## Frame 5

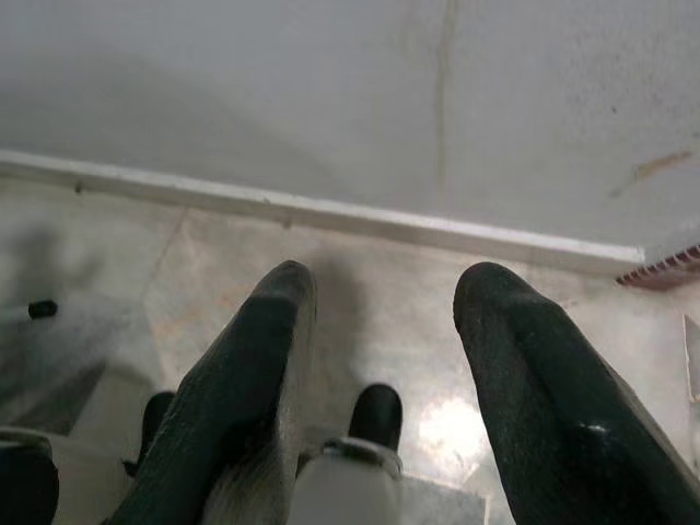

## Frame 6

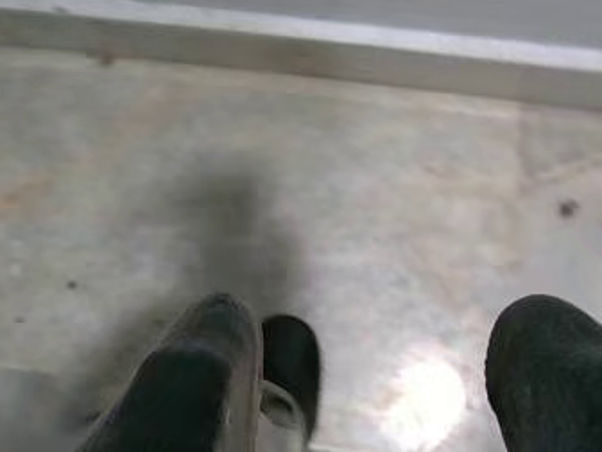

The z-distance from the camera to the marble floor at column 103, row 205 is 664 mm.
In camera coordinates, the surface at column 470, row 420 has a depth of 618 mm.
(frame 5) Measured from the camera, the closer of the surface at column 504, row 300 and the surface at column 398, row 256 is the surface at column 504, row 300.
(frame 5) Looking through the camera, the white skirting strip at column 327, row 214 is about 643 mm away.
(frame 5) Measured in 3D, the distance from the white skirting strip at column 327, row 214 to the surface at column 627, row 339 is 459 mm.
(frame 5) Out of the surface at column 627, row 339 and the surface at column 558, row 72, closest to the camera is the surface at column 558, row 72.
